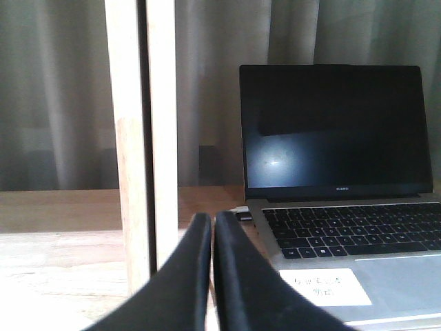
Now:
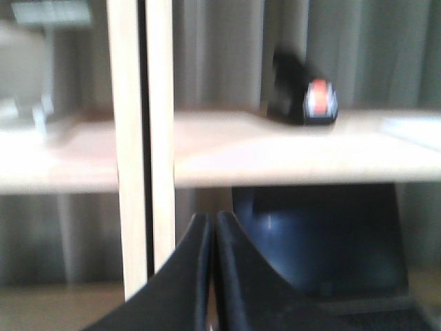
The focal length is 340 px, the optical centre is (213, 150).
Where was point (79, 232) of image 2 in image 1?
[72, 145]
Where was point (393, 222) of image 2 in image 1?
[416, 120]
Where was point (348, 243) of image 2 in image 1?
[366, 142]
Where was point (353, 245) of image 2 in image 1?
[372, 144]
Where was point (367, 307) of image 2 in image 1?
[390, 201]
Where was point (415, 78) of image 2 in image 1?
out of view
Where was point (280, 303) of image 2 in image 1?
on the gripper
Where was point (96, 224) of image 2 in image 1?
[90, 136]
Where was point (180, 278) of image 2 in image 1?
on the gripper
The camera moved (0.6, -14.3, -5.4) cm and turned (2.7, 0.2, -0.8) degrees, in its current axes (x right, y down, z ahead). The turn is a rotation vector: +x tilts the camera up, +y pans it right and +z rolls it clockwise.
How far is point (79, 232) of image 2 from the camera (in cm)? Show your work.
Same point in image 1: (72, 145)
Lens distortion: small
Corrected for the turn = (72, 145) rotated by (-2.7, -0.2, 0.8) degrees = (71, 159)
Shift in y = 159 − 232 = -73 px
Pixels from centre = 159 − 150 = 9 px
Depth = (focal length × move down − pixels from centre × move ahead) ÷ shift = (340 × (-14.3) − 9 × (-5.4)) ÷ (-73) = (-4862 − (-48.6)) ÷ (-73) = -4813.4 ÷ (-73) = 65.9 cm
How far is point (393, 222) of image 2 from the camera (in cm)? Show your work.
Same point in image 1: (416, 120)
Lens distortion: small
Corrected for the turn = (416, 120) rotated by (-2.7, -0.2, 0.8) degrees = (414, 139)
Shift in y = 139 − 222 = -83 px
Pixels from centre = 139 − 150 = -11 px
Depth = (focal length × move down − pixels from centre × move ahead) ÷ shift = (340 × (-14.3) − (-11) × (-5.4)) ÷ (-83) = (-4862 − 59.4) ÷ (-83) = -4921.4 ÷ (-83) = 59.3 cm
